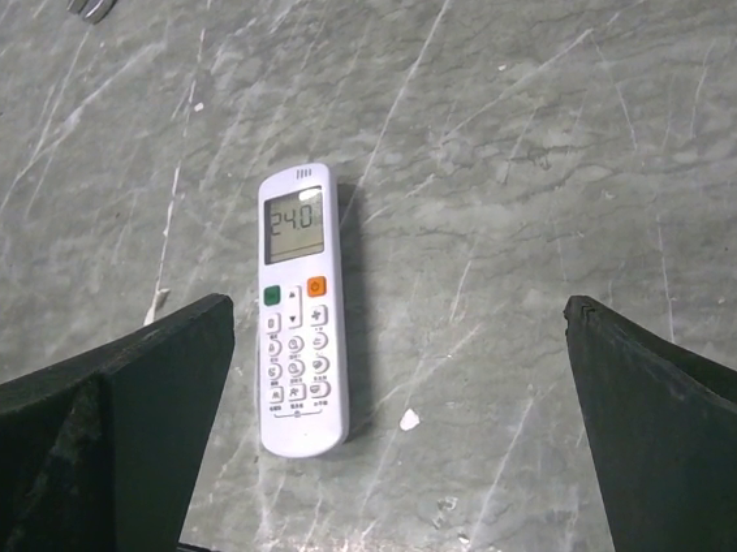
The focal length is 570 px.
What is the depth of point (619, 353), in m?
0.108
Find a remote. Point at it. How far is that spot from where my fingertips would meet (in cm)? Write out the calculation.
Where the fingertips would meet: at (395, 308), depth ≈ 14.9 cm
Remote: at (302, 336), depth ≈ 27.2 cm
Forward = object depth - fingertip depth = 27.2 - 14.9 = 12.3 cm
Right of the fingertips ≈ -5.0 cm
Down from the fingertips ≈ 2.9 cm
Total distance = √(forward² + right² + down²) = √(12.3² + (-5.0)² + 2.9²) = 13.6 cm
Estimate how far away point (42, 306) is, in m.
0.378
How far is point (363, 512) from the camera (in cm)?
26.2
